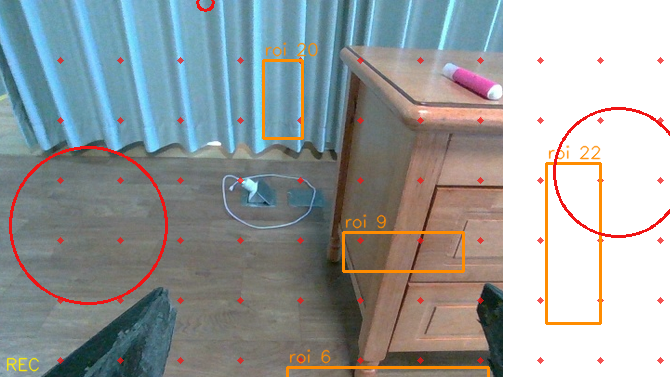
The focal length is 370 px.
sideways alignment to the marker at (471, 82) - Right by 20 centimeters.
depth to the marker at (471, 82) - 42 centimeters.
